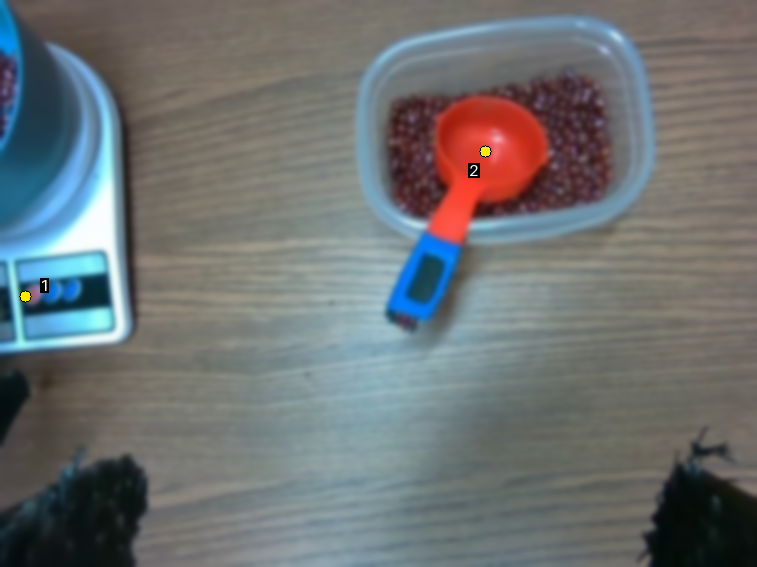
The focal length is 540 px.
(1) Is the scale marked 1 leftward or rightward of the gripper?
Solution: left
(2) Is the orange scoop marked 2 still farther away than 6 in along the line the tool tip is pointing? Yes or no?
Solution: Yes.
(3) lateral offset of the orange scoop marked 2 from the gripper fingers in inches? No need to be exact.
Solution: right 2
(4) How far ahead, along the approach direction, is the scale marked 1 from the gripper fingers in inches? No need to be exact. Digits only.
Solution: 10
